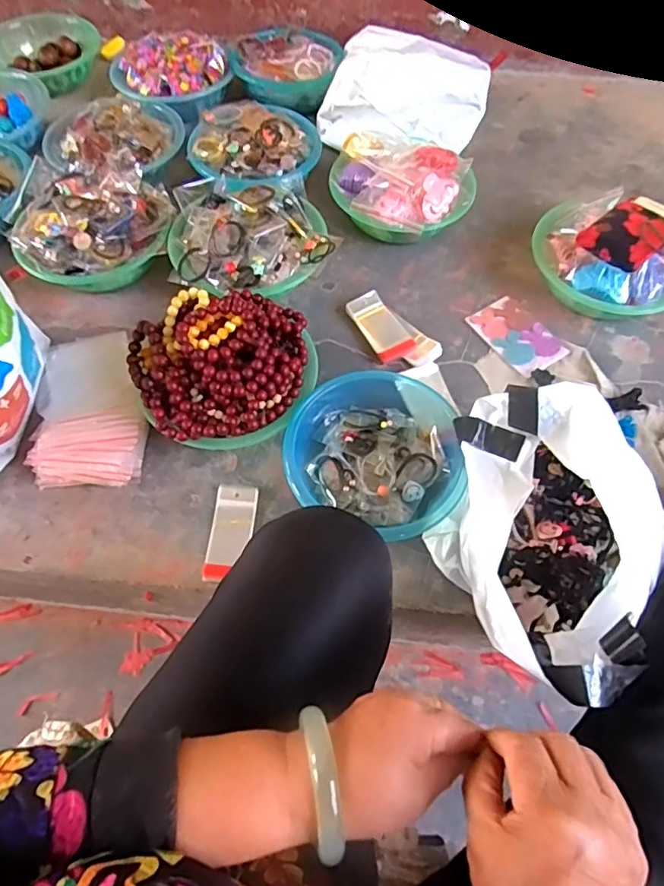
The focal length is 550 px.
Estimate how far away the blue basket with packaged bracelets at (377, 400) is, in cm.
71.1
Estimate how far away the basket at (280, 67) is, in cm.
110.6
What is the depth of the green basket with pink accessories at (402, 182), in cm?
92.6
